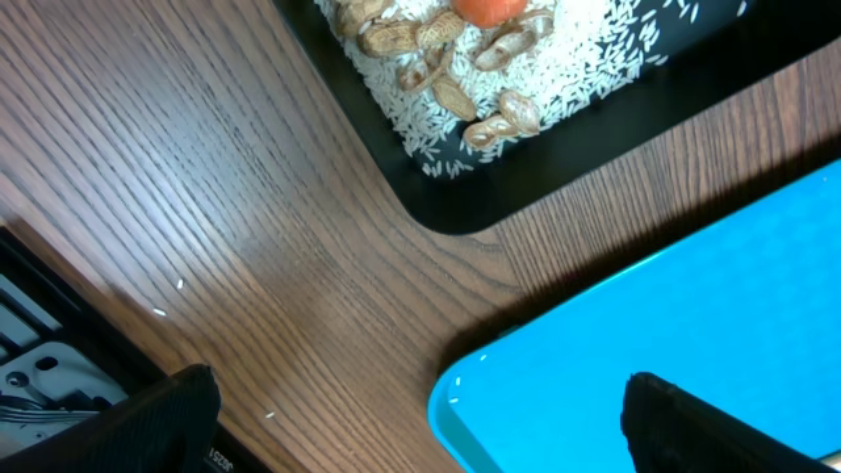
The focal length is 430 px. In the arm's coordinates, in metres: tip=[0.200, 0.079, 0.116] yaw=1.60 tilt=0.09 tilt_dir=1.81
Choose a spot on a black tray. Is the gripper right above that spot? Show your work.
Black tray: at (737, 50)
Where the gripper would land: (397, 200)
Error right in the image ~ 0.137 m
Error up in the image ~ 0.069 m
Image right, in the arm's axes = (cos(yaw), sin(yaw)) = (cos(1.60), sin(1.60)) = (-0.029, 1.000)
Image up, in the arm's axes = (-sin(yaw), cos(yaw)) = (-1.000, -0.029)
Move = error right * image right + error up * image up = 0.137 * (-0.029, 1.000) + 0.069 * (-1.000, -0.029) = (-0.073, 0.135) m
Goal = tip + move = (0.200, 0.079) + (-0.073, 0.135) = (0.127, 0.214) m
Length of the move = sqrt((-0.073)**2 + 0.135**2) = 0.153 m
Lined up (within 0.02 m)? 0.153 >= 0.02, so no
